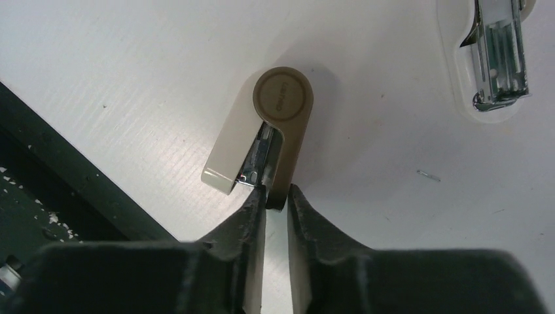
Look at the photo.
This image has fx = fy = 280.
The spot at (75, 199) is at a depth of 6.6 inches.
From the lens, the spot at (336, 23) is about 5.5 inches away.
As for the black rail located at (40, 164) and the spot at (305, 110), the farther away is the black rail located at (40, 164).
